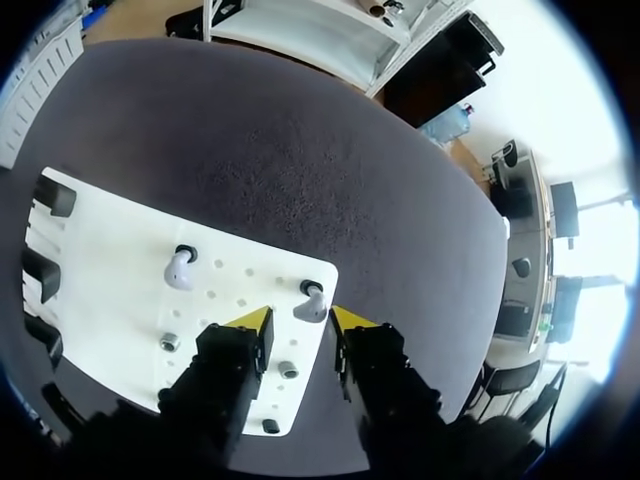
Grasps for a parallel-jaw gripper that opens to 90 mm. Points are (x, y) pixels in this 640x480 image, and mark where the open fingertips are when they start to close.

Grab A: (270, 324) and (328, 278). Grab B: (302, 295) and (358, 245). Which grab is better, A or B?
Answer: A

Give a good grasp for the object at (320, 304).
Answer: [[285, 280], [317, 323]]

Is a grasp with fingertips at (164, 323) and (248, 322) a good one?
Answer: No

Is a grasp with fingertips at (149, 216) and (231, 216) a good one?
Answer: No

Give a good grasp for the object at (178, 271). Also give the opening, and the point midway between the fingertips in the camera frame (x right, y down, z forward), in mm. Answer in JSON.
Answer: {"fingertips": [[157, 264], [213, 265]], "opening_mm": 36, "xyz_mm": [-71, 18, 106]}

